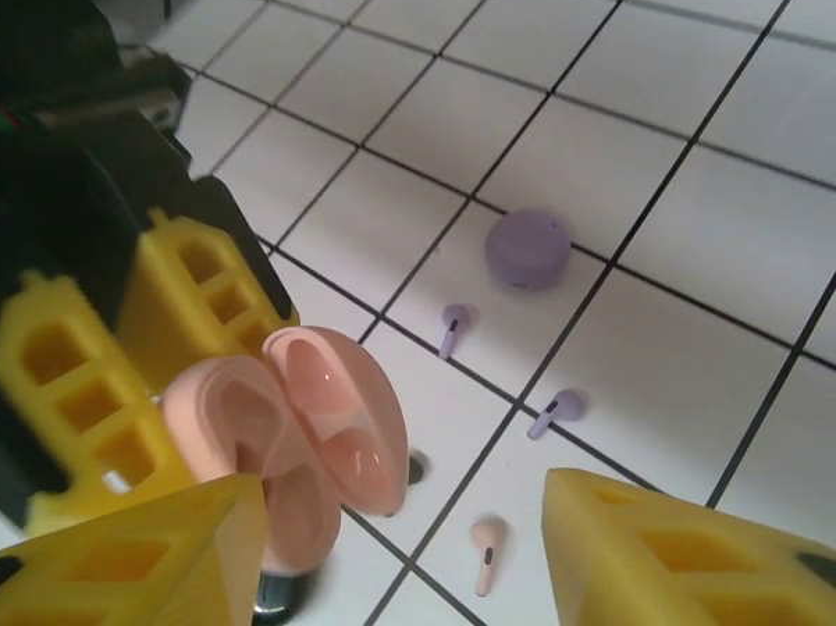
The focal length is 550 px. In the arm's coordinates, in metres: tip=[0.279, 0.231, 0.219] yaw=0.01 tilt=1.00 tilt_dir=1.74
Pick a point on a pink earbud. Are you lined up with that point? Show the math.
Pink earbud: pixel (486, 551)
Where the gripper would land, going straight down: (503, 568)
Error right in the picture ≈ -0.007 m
Error up in the picture ≈ 0.007 m
Picture right, in the arm's axes = (cos(yaw), sin(yaw)) = (cos(0.01), sin(0.01)) = (1.000, 0.010)
Picture up, in the arm's axes = (-sin(yaw), cos(yaw)) = (-0.010, 1.000)
Move = error right × picture right + error up × picture up = -0.007 × (1.000, 0.010) + 0.007 × (-0.010, 1.000) = (-0.007, 0.007) m
Goal = tip + move = (0.279, 0.231) + (-0.007, 0.007) = (0.272, 0.238) m
Length of the move = √((-0.007)² + 0.007²) = 0.010 m
Lined up (within 0.02 m)? 0.010 < 0.02, so yes
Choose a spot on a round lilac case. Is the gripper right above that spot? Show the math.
Round lilac case: pixel (527, 248)
Where the gripper would land, going straight down: (503, 568)
Error right in the picture ≈ 0.034 m
Error up in the picture ≈ 0.164 m
Picture right, in the arm's axes = (cos(yaw), sin(yaw)) = (cos(0.01), sin(0.01)) = (1.000, 0.010)
Picture up, in the arm's axes = (-sin(yaw), cos(yaw)) = (-0.010, 1.000)
Move = error right × picture right + error up × picture up = 0.034 × (1.000, 0.010) + 0.164 × (-0.010, 1.000) = (0.032, 0.164) m
Goal = tip + move = (0.279, 0.231) + (0.032, 0.164) = (0.311, 0.395) m
Length of the move = √(0.032² + 0.164²) = 0.167 m
Lined up (within 0.02 m)? 0.167 ≥ 0.02, so no
